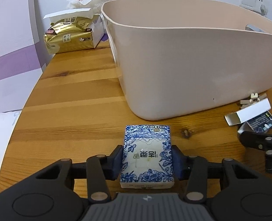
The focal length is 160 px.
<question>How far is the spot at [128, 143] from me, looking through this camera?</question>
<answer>14.9 cm</answer>
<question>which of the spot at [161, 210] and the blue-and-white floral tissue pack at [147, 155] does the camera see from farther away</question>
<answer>The blue-and-white floral tissue pack at [147, 155]</answer>
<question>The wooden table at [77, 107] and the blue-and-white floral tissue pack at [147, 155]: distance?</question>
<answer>13.8 cm</answer>
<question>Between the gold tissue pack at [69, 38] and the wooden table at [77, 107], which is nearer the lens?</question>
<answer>The wooden table</answer>
